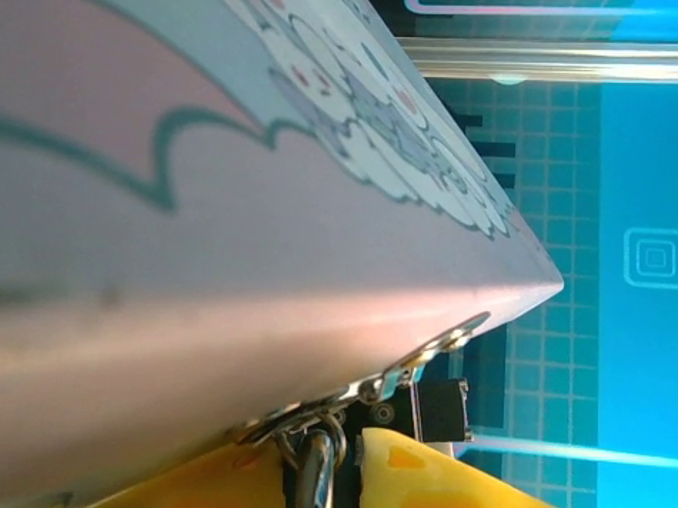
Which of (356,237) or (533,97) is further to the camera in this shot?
(533,97)

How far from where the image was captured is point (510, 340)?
0.71m

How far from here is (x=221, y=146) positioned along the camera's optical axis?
0.05 metres

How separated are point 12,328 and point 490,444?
0.72m

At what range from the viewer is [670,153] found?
73.1cm

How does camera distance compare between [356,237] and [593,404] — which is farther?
[593,404]

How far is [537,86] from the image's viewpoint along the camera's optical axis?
0.76 m

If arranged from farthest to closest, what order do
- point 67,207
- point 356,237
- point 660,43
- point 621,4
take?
point 660,43
point 621,4
point 356,237
point 67,207

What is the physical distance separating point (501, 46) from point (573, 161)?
17.9 centimetres

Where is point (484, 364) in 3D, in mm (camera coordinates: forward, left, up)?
(703, -182, -139)

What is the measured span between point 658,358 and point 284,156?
752mm

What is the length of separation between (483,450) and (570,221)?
1.016 ft

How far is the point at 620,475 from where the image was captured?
0.67 metres

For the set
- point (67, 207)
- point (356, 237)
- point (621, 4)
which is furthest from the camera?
point (621, 4)

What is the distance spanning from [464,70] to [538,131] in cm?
12.9

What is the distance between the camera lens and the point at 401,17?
2.353ft

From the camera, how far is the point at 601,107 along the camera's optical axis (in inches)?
29.49

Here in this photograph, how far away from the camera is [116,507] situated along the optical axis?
6.5 cm

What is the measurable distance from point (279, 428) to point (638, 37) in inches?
31.81

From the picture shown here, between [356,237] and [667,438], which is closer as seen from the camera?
[356,237]

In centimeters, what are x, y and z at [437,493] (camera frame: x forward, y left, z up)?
(7.1, -1.3, -3.1)

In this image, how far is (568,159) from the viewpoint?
742 mm

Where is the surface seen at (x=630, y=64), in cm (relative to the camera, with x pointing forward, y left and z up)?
(73.6, -37.9, 24.6)
